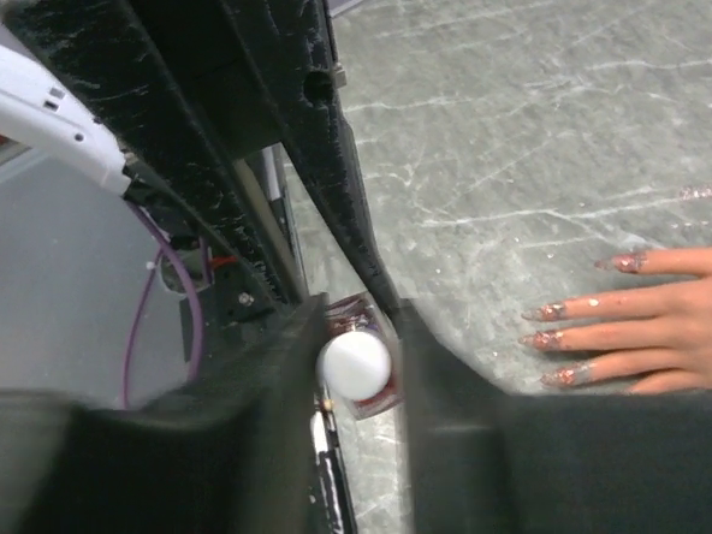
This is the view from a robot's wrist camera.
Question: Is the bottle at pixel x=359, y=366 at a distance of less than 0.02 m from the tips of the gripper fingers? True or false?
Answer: False

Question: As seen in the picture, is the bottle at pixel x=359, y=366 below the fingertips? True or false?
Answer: True

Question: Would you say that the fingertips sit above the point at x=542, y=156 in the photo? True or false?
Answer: False

